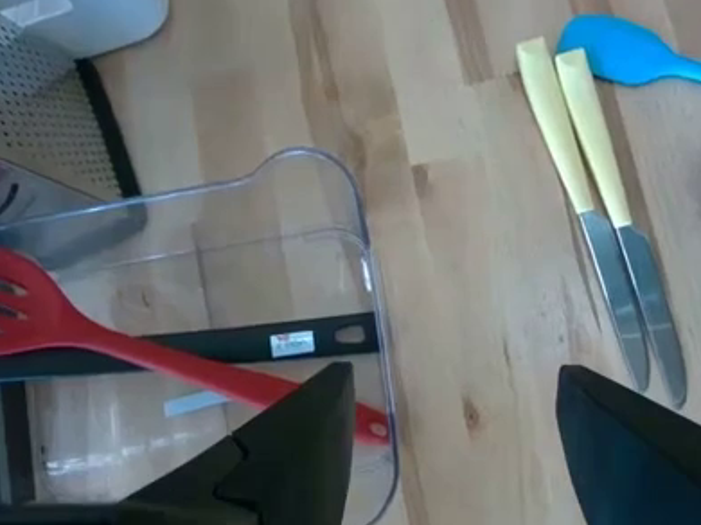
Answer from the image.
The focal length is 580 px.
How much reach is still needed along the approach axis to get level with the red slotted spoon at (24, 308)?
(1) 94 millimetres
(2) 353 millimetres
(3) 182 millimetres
3
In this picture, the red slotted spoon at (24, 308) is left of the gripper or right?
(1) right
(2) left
2
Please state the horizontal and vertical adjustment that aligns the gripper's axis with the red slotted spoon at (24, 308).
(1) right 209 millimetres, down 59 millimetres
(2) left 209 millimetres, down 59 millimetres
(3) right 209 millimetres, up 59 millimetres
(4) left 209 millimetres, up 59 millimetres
2
